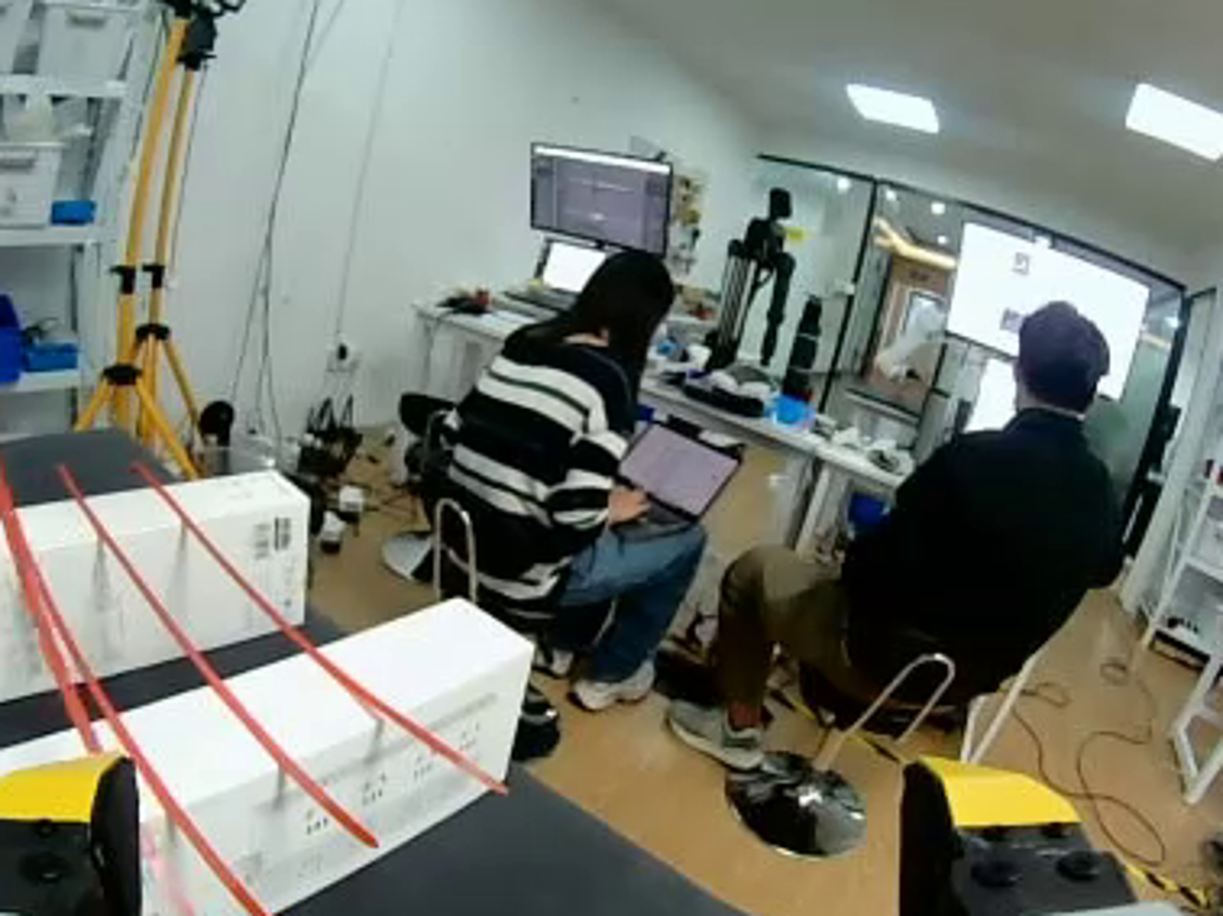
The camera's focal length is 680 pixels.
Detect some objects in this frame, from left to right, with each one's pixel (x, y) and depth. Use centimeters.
yellow tripod: [131, 390], 184.7 cm
laptop: [564, 267], 260.0 cm
computer monitor: [567, 267], 259.5 cm
computer monitor: [616, 202], 235.7 cm
laptop: [681, 474], 162.5 cm
black tripod: [758, 257], 368.0 cm
black chair: [797, 804], 138.9 cm
white desk: [820, 467], 165.2 cm
computer monitor: [1001, 276], 154.2 cm

